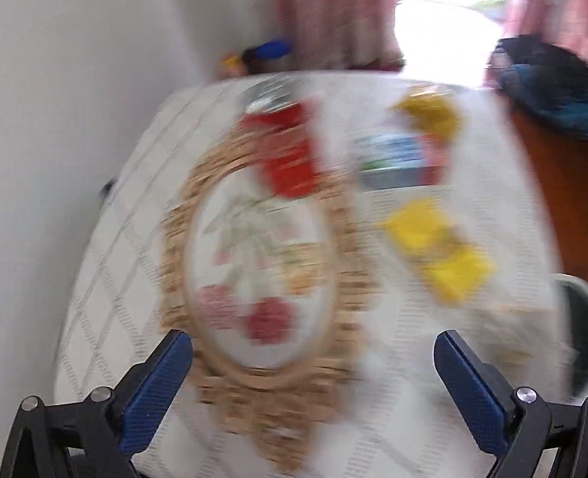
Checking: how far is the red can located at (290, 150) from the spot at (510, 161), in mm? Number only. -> 271
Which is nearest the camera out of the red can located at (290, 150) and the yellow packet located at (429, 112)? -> red can
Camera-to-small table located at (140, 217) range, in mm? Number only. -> 324
